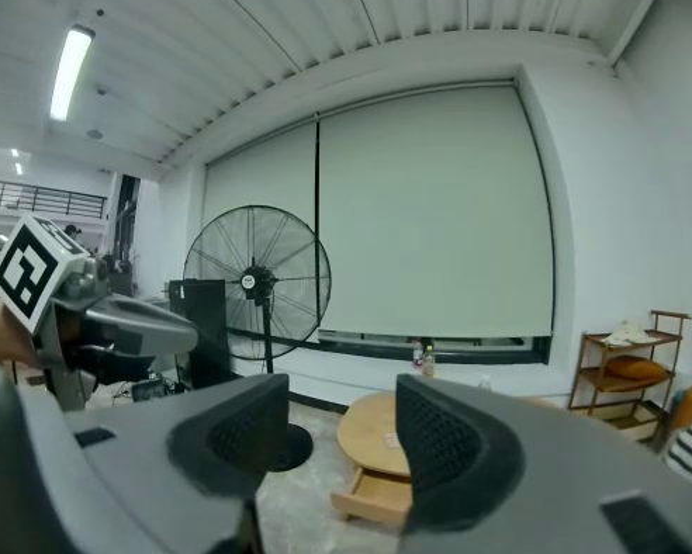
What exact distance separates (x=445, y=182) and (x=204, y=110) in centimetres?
264.1

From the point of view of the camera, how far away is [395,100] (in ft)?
4.848

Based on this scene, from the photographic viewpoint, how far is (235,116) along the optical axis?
5.931ft

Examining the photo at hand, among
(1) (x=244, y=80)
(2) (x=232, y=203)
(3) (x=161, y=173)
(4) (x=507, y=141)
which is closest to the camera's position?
(4) (x=507, y=141)

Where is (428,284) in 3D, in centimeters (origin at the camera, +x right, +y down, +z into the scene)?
(58.3, 5.6, 146.2)

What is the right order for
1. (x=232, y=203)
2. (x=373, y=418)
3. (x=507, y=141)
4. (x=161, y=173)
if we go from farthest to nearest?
1. (x=161, y=173)
2. (x=232, y=203)
3. (x=507, y=141)
4. (x=373, y=418)

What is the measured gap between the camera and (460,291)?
1.383m

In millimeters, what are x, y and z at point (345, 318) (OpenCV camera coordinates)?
(-5, 334, 1693)

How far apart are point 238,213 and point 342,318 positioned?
3.610 feet

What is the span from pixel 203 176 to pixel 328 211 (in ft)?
6.708

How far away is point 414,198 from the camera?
1474 millimetres

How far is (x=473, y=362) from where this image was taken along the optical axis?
1.450m

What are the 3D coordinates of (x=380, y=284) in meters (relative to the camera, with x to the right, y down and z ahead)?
(0.258, 0.059, 1.583)

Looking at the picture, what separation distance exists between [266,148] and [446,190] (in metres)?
1.843

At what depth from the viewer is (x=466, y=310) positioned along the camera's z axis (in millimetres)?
1371

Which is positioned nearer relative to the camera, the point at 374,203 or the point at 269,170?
the point at 374,203

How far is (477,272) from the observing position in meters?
1.337

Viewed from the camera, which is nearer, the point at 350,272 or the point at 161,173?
the point at 350,272

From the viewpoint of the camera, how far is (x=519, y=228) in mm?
1219

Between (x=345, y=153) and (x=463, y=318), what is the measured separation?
159.2cm

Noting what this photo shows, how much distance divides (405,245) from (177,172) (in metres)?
3.264

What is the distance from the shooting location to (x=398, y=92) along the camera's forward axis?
1443 millimetres

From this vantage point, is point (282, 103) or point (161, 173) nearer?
point (282, 103)
